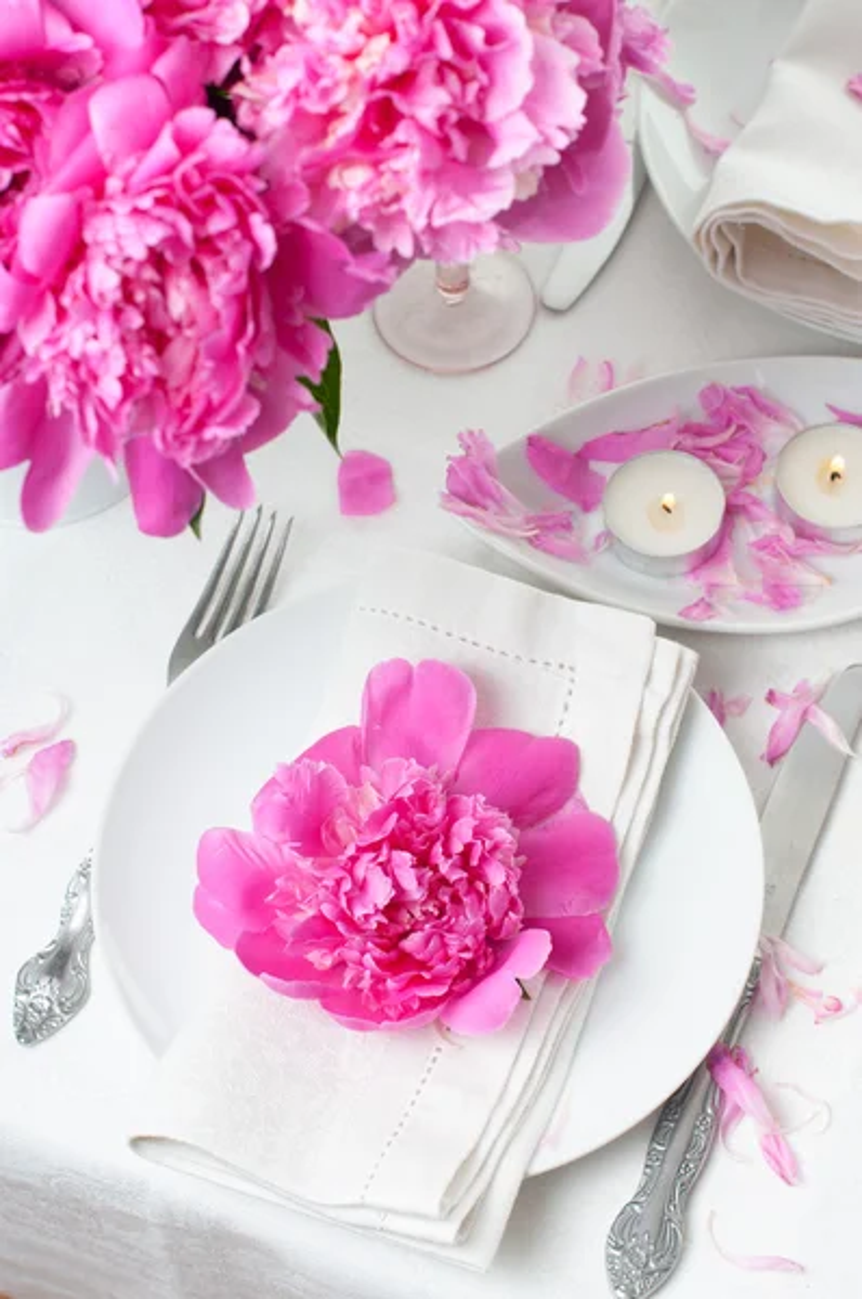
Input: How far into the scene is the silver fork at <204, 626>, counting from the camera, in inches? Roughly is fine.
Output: about 30 inches
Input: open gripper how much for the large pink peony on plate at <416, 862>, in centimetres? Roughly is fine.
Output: about 12 centimetres
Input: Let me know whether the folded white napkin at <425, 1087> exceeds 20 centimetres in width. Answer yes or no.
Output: no
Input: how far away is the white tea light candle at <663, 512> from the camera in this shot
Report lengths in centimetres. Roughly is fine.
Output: about 76 centimetres
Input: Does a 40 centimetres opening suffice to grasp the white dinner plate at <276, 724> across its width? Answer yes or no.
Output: yes
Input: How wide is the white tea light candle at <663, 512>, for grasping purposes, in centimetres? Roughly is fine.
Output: about 4 centimetres
